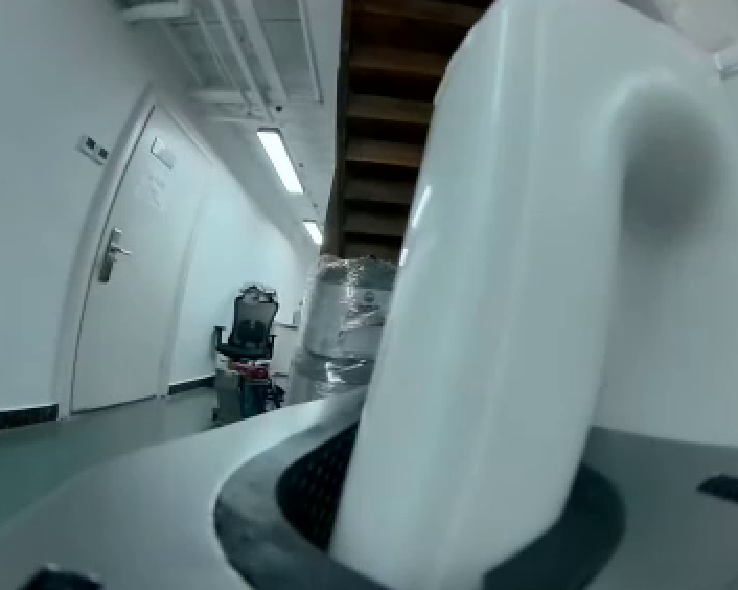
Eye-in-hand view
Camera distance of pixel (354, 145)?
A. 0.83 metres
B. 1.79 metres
B. 1.79 metres
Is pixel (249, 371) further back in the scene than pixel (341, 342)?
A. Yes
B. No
A. Yes
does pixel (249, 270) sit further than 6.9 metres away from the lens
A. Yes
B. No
B. No
